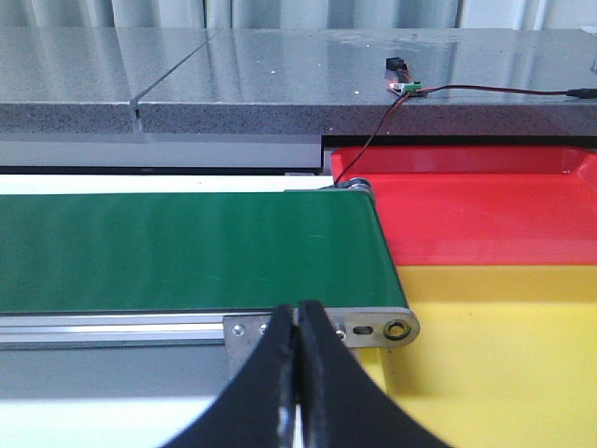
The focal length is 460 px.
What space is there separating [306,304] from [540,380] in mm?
265

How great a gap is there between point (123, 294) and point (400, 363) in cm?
19.1

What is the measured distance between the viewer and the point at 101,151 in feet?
1.946

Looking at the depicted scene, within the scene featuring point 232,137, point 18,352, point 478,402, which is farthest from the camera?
point 232,137

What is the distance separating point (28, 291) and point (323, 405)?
0.902 feet

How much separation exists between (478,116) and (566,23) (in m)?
0.801

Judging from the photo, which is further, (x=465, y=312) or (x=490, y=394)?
(x=465, y=312)

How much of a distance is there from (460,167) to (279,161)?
230 millimetres

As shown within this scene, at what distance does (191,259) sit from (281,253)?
6.2 cm

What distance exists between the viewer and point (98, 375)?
1.045 feet

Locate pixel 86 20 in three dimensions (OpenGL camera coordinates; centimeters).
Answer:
(-52.7, 48.6, -116.8)

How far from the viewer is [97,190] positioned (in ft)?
1.849

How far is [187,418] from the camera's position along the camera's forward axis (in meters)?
0.288

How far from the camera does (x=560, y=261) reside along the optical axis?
0.369 metres

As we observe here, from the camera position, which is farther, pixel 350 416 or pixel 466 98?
pixel 466 98

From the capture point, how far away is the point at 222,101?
0.548m

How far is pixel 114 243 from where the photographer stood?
0.333 metres

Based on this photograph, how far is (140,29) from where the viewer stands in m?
1.042

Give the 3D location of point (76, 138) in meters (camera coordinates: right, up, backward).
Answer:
(-0.274, 0.093, -0.578)

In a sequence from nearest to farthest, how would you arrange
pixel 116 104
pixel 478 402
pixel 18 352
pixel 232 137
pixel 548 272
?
pixel 478 402 → pixel 18 352 → pixel 548 272 → pixel 116 104 → pixel 232 137

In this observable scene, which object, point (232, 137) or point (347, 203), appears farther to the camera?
point (232, 137)

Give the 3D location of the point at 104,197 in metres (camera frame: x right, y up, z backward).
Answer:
(-0.162, 0.013, -0.393)

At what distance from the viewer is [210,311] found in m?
0.273
